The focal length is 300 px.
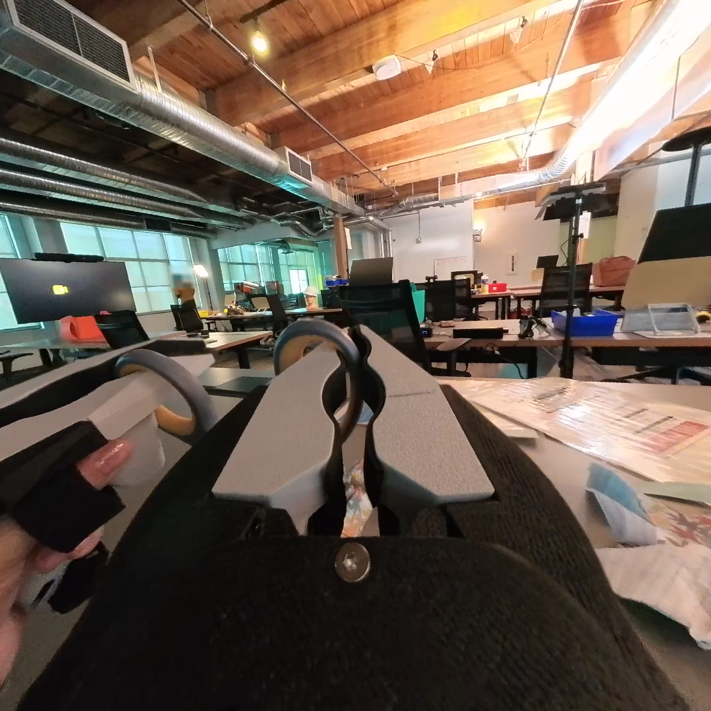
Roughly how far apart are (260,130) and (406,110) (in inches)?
88.71

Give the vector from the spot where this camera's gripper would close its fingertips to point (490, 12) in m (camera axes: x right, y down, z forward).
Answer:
(1.112, -2.824, 2.311)

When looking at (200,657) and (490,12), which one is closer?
(200,657)

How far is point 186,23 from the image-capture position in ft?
7.584

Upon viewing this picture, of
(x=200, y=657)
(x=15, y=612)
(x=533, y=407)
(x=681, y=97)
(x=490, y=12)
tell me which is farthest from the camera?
(x=681, y=97)

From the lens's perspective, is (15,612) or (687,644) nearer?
(15,612)

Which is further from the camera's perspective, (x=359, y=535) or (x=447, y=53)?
(x=447, y=53)

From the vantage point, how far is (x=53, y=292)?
486.3 cm

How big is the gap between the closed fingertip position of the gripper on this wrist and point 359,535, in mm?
191

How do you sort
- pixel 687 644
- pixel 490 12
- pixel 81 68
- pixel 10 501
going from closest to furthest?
pixel 10 501
pixel 687 644
pixel 81 68
pixel 490 12

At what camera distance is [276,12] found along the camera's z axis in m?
2.670

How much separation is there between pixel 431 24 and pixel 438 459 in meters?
3.953

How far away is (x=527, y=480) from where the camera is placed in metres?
0.067

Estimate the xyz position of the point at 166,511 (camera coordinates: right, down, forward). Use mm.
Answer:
(-39, 32, 62)

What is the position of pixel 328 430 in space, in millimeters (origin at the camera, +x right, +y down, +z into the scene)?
(-7, 20, 80)

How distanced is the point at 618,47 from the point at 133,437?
204.56 inches

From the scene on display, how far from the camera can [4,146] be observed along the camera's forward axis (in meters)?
3.345

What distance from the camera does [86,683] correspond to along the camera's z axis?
0.039 m

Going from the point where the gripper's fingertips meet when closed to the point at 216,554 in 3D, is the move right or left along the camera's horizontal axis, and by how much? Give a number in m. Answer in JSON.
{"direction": "left", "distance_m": 0.023}

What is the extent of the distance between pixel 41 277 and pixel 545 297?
23.974 feet

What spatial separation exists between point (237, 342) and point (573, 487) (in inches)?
102.14

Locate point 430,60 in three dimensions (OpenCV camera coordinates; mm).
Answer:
(834, -3268, 3301)

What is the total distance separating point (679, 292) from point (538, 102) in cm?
465.4

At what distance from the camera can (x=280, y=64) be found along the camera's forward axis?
10.560 feet

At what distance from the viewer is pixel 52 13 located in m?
1.816

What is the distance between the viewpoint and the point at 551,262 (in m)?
4.886

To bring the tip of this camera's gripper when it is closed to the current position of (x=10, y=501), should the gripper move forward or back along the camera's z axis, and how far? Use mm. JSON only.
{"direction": "back", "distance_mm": 49}
